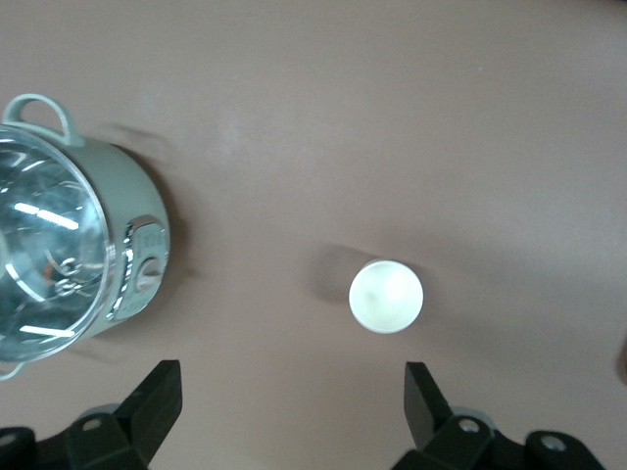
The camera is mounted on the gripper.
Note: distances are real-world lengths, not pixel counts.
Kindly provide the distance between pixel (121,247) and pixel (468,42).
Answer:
0.451 m
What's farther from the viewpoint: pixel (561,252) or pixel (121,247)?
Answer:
pixel (561,252)
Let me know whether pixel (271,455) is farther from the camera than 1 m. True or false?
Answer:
false
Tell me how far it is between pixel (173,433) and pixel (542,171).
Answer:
0.597 m
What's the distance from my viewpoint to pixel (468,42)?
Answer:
0.444 m
